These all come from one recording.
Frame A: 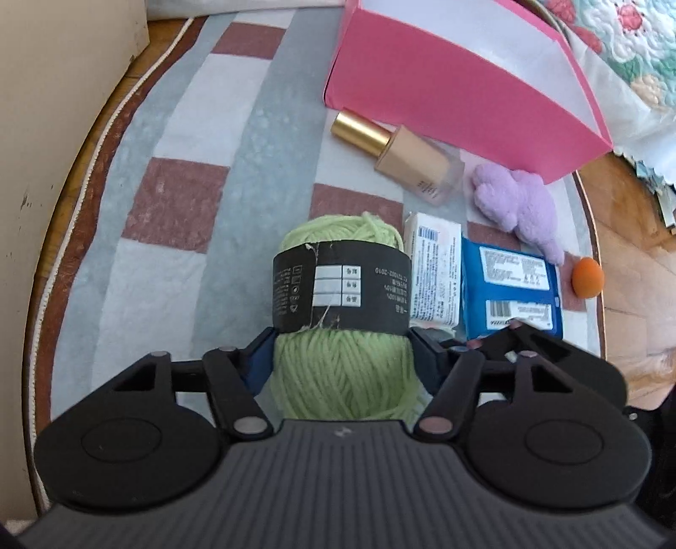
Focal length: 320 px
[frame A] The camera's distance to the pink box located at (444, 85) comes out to 20.7 centimeters.
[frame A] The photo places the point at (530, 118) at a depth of 21.6 centimeters.
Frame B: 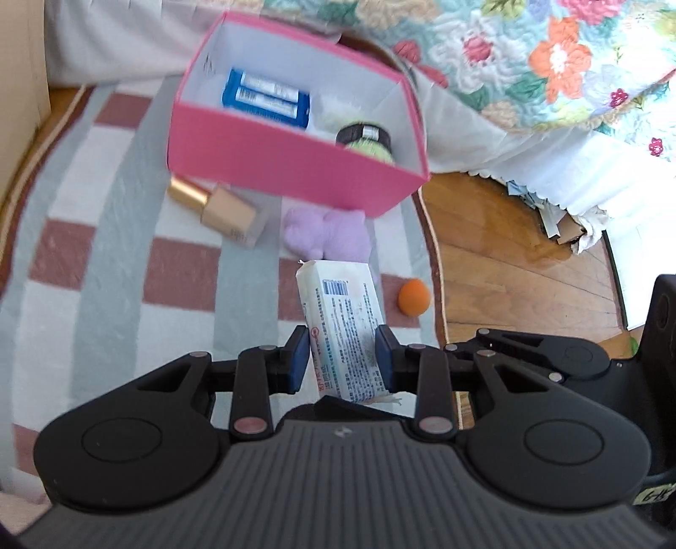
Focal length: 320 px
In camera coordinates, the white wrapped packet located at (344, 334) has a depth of 14.8 centimeters.
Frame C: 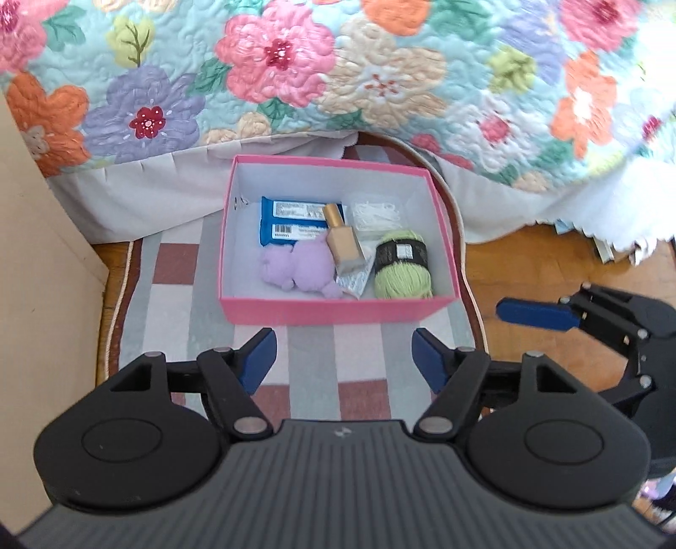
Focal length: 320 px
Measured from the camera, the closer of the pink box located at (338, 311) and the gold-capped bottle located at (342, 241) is the pink box.
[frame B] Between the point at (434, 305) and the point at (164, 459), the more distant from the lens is the point at (434, 305).
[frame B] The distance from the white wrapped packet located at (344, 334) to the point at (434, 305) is 30.3 centimeters.
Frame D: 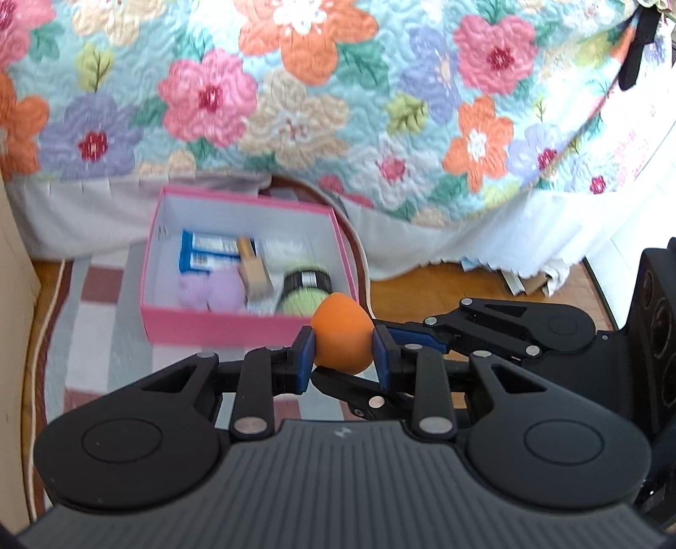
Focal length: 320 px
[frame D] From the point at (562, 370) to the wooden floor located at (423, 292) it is 57.5 centimeters.
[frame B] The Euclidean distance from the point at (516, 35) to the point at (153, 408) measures 49.9 centimeters.
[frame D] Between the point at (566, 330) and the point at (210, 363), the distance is 17.0 centimeters.
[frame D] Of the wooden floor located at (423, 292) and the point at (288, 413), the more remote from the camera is the wooden floor located at (423, 292).
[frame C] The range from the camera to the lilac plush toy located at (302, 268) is 42.1 centimeters.
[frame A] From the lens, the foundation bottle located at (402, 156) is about 22.3 centimeters away.
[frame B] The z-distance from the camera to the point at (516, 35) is 29.4 centimeters.
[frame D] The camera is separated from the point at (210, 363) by 8.6 centimeters.
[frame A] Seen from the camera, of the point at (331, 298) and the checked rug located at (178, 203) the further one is the checked rug located at (178, 203).
